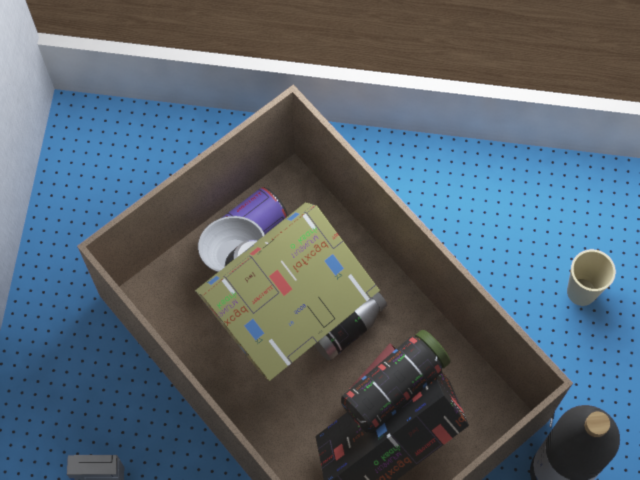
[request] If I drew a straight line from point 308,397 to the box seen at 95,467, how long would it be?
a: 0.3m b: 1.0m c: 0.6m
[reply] a
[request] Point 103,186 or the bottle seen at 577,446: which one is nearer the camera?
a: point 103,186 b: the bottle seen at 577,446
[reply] b
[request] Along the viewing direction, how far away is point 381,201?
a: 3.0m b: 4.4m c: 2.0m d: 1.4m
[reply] c
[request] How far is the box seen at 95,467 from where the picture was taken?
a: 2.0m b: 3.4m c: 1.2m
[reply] a
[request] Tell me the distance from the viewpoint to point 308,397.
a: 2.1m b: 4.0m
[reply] a
